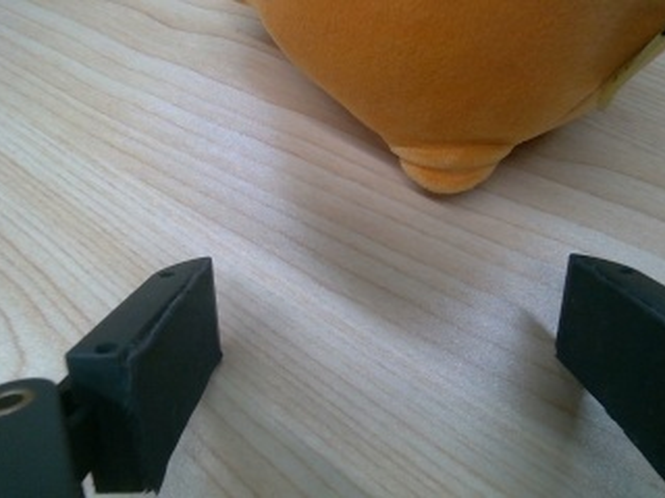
What distance is the plush @ <470, 63> from the camera at in mm? Just the number.
87
How far is it from the plush @ <470, 63> over to pixel <460, 349> in mm? Just the number.
64
Does pixel <181, 125> lie farther from the camera than pixel <368, 308>? Return a boolean.
true
Measure pixel <524, 247> to pixel <181, 125>, straight line. Measure in mm. Just the number.
108
distance from pixel <368, 308> to pixel <491, 364> in mm? Just the number.
32
Compute the depth of pixel <460, 349> in camera coordinates. Measure in mm. Just the number.
107
How far away from the viewer does pixel <524, 247> sit in mm? Just the number.
119
